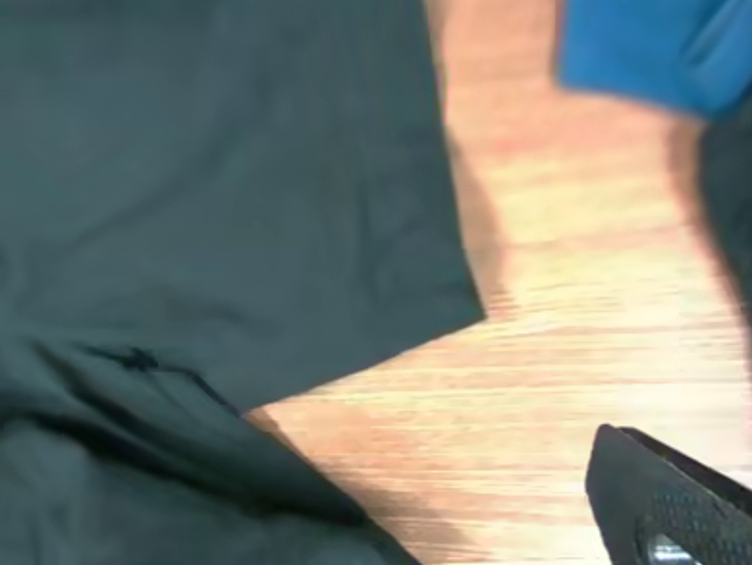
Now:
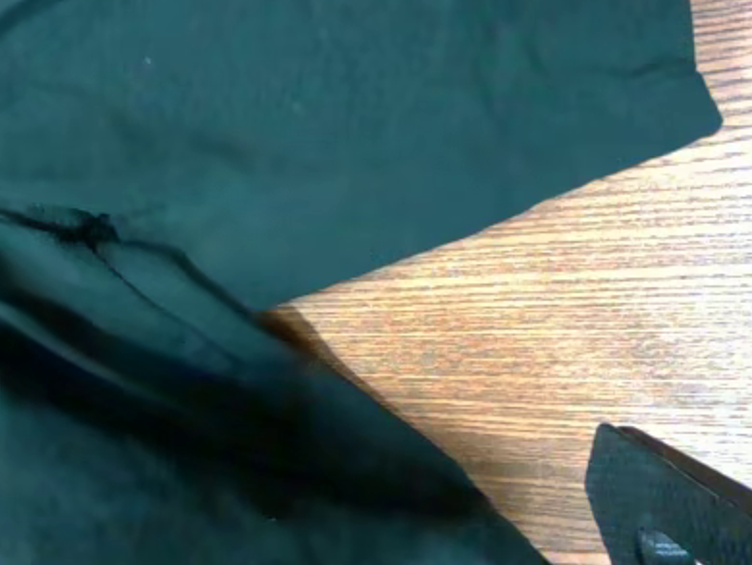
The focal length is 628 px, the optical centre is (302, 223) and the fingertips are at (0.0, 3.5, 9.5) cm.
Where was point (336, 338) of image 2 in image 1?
[291, 430]
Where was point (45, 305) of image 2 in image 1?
[107, 404]
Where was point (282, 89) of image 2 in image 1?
[262, 280]
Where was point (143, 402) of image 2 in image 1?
[171, 463]
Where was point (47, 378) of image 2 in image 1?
[113, 448]
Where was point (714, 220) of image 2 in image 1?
[496, 364]
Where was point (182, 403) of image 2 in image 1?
[195, 465]
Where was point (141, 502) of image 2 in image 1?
[179, 517]
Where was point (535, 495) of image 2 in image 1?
[409, 528]
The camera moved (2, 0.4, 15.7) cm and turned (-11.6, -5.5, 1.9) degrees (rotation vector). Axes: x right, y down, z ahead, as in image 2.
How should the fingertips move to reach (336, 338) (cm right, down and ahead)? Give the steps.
In image 1: (291, 430)
Lens distortion: small
Without the rotation = (291, 430) rotated by (11.6, 5.5, -1.9) degrees = (355, 296)
Shift in y = 296 - 338 = -42 px
Pixels from centre = 296 - 223 = 73 px
Depth = (focal length * move down - pixels from centre * move ahead) / shift = (628 * 0.4 - 73 * 15.7) / (-42) = (251.2 - 1146.1) / (-42) = -894.9 / (-42) = 21.3 cm
Right of the camera = (x - centre x) * depth / focal length = (336 - 302) * 21.3 / 628 = 1.2 cm
Down from the camera = (y - centre y) * depth / focal length = (338 - 223) * 21.3 / 628 = 3.9 cm
From the fingertips = (right, down, depth) - fingertips = (1.2, 3.9, 21.3) - (0.0, 3.5, 9.5) = (1.2, 0.4, 11.8) cm
Is that point where the fingertips would close? no
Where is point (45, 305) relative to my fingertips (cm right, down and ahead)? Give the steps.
In image 1: (107, 404)
Lens distortion: small
Without the rotation = (107, 404) rotated by (11.6, 5.5, -1.9) degrees = (181, 274)
Shift in x = 181 - 45 = 136 px
Pixels from centre = 181 - 302 = -121 px
Depth = (focal length * move right - pixels from centre * move ahead) / shift = (628 * 2 - (-121) * 15.7) / 136 = (1256 - (-1899.7)) / 136 = 3155.7 / 136 = 23.2 cm
Right of the camera = (x - centre x) * depth / focal length = (45 - 302) * 23.2 / 628 = -9.5 cm
Down from the camera = (y - centre y) * depth / focal length = (305 - 223) * 23.2 / 628 = 3.0 cm
From the fingertips = (right, down, depth) - fingertips = (-9.5, 3.0, 23.2) - (0.0, 3.5, 9.5) = (-9.5, -0.5, 13.7) cm
Is that point where the fingertips would close? no
